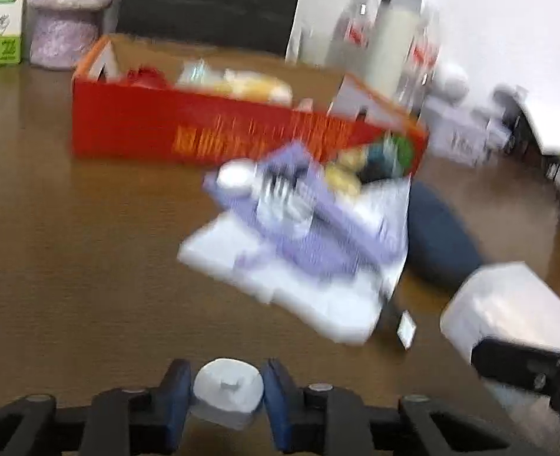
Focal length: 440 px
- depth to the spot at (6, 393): 14.7 cm
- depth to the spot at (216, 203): 32.0 cm
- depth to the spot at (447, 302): 29.0 cm
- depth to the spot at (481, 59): 77.9 cm
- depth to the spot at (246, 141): 35.8 cm
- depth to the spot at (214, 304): 23.0 cm
